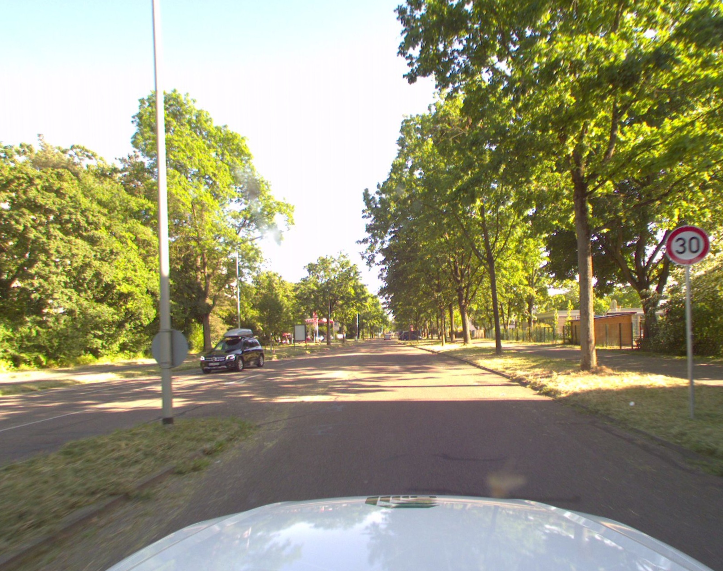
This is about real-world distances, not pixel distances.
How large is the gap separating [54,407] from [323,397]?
269 inches

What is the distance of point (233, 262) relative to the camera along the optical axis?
48.3 m

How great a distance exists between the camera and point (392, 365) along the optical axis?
20.7 m

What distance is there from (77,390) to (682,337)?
24.0 meters

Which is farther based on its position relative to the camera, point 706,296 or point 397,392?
point 706,296

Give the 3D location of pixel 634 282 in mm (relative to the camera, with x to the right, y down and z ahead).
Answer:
(15828, -150, 24110)

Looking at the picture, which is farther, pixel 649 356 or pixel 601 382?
pixel 649 356

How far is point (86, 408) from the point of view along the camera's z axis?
35.5 feet

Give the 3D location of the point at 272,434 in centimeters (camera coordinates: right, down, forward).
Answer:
(-135, 228, 667)

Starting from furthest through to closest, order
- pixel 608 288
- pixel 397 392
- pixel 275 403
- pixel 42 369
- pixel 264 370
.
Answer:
pixel 608 288
pixel 42 369
pixel 264 370
pixel 397 392
pixel 275 403

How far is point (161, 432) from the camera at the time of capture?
6.32 m

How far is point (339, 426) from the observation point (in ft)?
22.9

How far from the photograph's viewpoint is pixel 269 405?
942 centimetres

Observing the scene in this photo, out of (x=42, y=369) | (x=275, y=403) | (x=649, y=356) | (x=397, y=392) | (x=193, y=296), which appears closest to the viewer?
(x=275, y=403)

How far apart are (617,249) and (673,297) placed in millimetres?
6483

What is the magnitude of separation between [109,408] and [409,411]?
7287 mm

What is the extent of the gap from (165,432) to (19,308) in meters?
32.7

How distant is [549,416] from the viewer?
7232 millimetres

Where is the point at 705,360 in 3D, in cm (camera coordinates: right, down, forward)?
(1206, 256, 1413)

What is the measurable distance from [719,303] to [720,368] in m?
4.06

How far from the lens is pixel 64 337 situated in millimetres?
26209

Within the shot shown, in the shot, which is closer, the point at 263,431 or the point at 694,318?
the point at 263,431

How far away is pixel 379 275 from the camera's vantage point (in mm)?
38124
